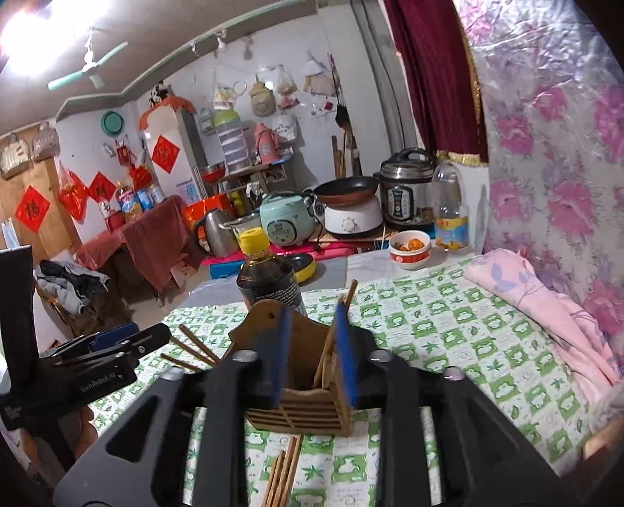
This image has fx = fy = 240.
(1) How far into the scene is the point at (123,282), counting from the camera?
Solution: Approx. 189 cm.
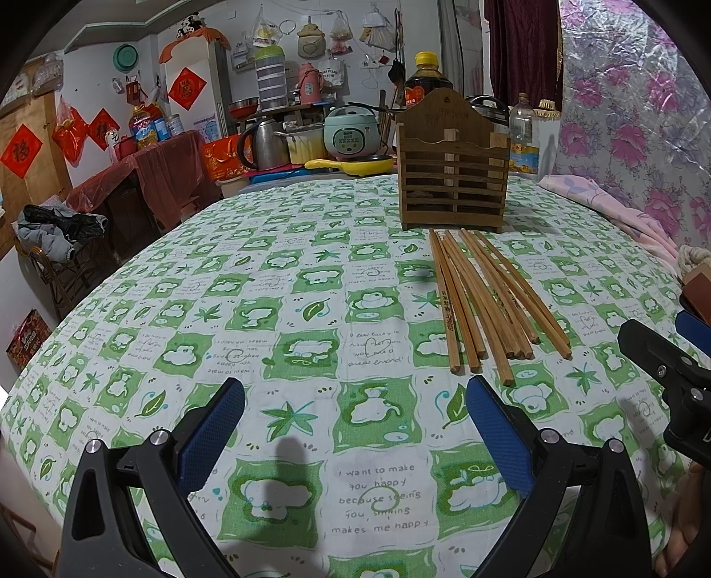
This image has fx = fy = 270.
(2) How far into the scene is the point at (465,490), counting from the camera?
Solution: Approx. 9 cm.
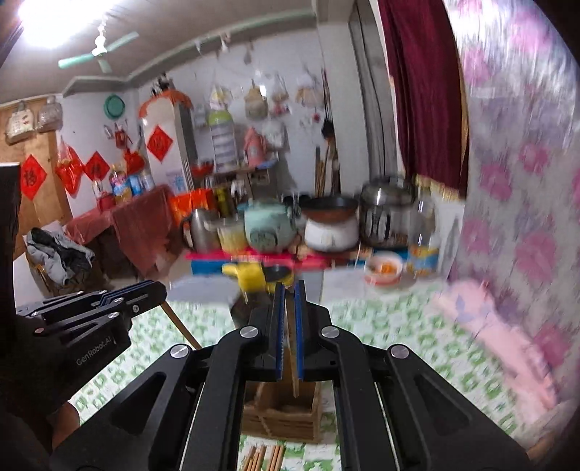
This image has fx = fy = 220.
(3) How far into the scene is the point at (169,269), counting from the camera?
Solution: Approx. 189 cm.
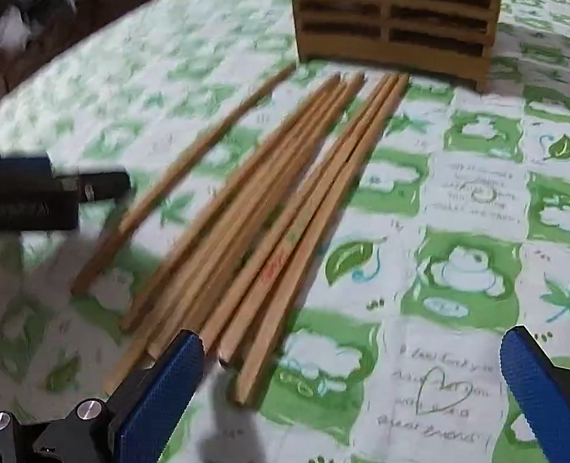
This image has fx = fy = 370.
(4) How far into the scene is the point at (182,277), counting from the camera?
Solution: Approx. 15 cm.
